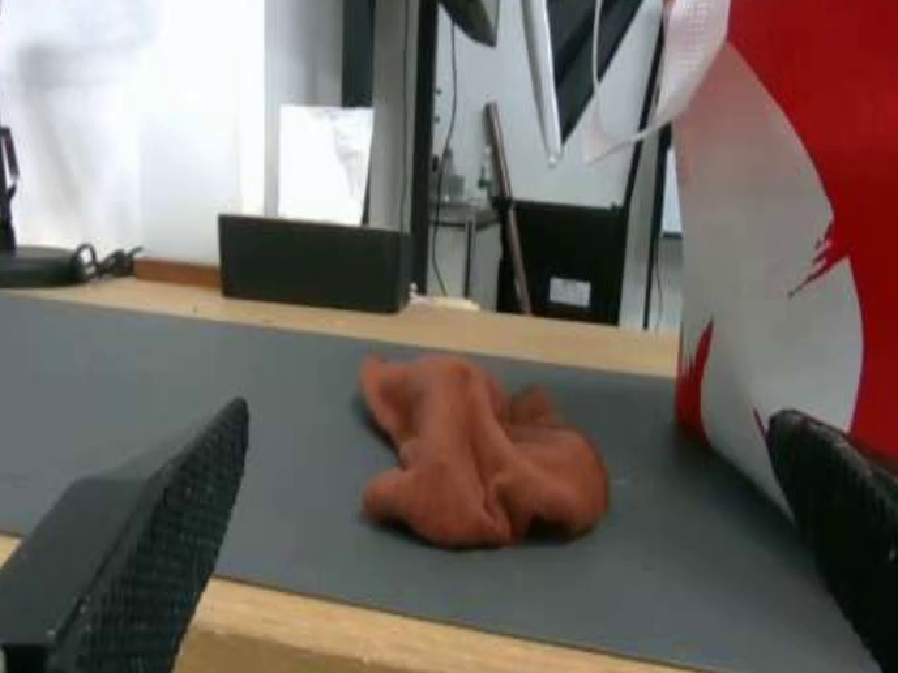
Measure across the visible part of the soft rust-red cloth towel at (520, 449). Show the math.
Actual size ≈ 9.7 cm
Edges: (398, 452), (593, 448)
Size in the image = √((593 - 398)² + (452 - 448)²) = 195 px
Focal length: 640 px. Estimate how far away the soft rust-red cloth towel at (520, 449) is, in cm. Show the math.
Depth = focal length × actual size / size in the image = 640 × 9.7 / 195 = 31.8 cm
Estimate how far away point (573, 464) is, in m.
0.305
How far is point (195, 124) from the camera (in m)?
0.867
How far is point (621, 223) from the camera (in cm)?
264.3
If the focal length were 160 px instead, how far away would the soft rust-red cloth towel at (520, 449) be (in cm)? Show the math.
Depth = focal length × actual size / size in the image = 160 × 9.7 / 195 = 8.0 cm
